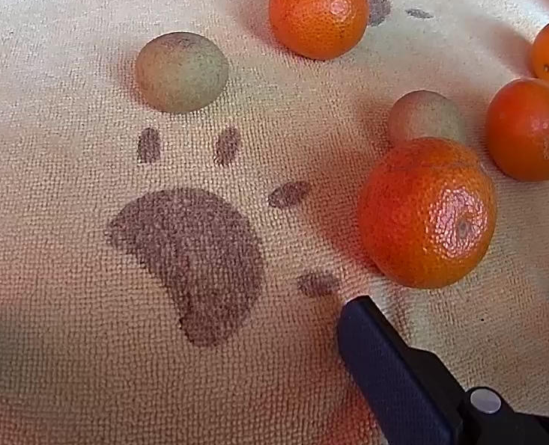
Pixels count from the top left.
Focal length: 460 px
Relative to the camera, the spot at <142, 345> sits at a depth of 108 millimetres.
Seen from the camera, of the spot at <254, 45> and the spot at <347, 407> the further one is the spot at <254, 45>.
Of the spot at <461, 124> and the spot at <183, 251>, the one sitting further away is the spot at <461, 124>.
